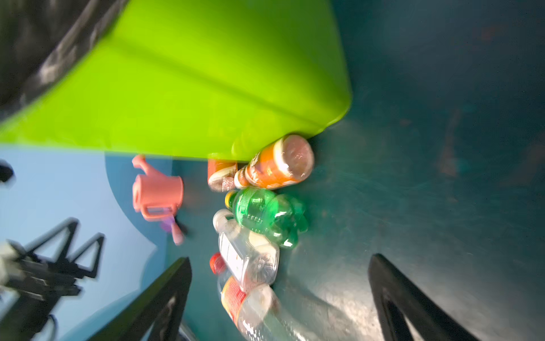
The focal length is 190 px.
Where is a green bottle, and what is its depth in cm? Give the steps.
Position in the image: (269, 213)
Endpoints: (255, 232), (276, 194)
Span in the image = √((276 - 255)² + (232 - 194)²) = 43 px
Physical span ≈ 5.4 cm
Distance from the camera = focal length × physical span / span in the image = 190 × 5.4 / 43 = 23.9 cm
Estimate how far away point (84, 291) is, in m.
0.58
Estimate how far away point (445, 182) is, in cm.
16.9
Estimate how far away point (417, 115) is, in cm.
18.9
